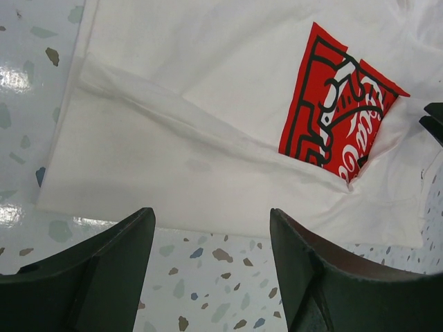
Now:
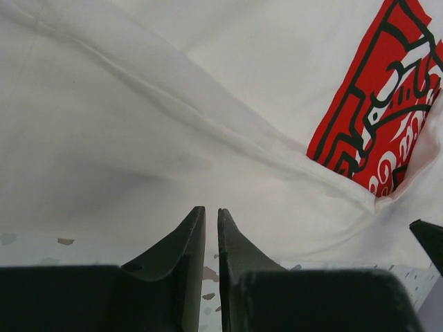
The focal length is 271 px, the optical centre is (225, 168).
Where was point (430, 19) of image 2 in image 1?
[346, 47]
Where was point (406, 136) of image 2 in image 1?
[359, 131]
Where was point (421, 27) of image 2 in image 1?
[342, 53]
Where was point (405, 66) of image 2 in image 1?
[338, 80]
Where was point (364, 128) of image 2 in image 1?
[320, 129]
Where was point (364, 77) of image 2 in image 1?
[309, 93]
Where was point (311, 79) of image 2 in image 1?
[269, 100]
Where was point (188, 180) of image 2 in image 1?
[195, 179]
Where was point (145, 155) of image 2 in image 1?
[164, 164]
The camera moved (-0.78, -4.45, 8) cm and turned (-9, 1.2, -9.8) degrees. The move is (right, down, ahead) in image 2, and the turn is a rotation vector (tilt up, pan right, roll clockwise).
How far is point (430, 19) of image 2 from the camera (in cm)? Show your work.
Same point in image 1: (346, 47)
Lens distortion: small
Corrected for the turn = (346, 47) rotated by (9, -1.2, 9.8) degrees = (373, 18)
Disparity in x = 373 - 430 = -57 px
Pixels from centre = 373 - 225 = 148 px
Depth = (focal length * move right - pixels from centre * move ahead) / disparity = (271 * (-0.78) - 148 * 8) / (-57) = (-211.38 - 1184) / (-57) = -1395.38 / (-57) = 24.5 cm
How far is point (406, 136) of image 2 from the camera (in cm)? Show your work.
Same point in image 1: (359, 131)
Lens distortion: small
Corrected for the turn = (359, 131) rotated by (9, -1.2, 9.8) degrees = (364, 111)
Disparity in x = 364 - 406 = -42 px
Pixels from centre = 364 - 225 = 139 px
Depth = (focal length * move right - pixels from centre * move ahead) / disparity = (271 * (-0.78) - 139 * 8) / (-42) = (-211.38 - 1112) / (-42) = -1323.38 / (-42) = 31.5 cm
